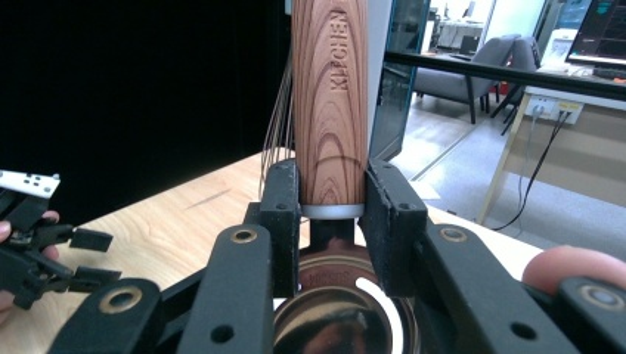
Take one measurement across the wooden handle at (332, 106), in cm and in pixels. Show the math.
Real size ≈ 2.2 cm
Edge pixels: (294, 106), (366, 106)
Size in the image = 366 − 294 = 72 px
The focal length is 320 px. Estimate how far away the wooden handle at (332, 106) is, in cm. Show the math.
Distance from the camera = focal length × real size / size in the image = 320 × 2.2 / 72 = 9.8 cm
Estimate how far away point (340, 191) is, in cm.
9.6
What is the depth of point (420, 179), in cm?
206.1
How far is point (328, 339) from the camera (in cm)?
8.2
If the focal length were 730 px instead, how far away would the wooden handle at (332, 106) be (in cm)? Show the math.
Distance from the camera = focal length × real size / size in the image = 730 × 2.2 / 72 = 22.3 cm
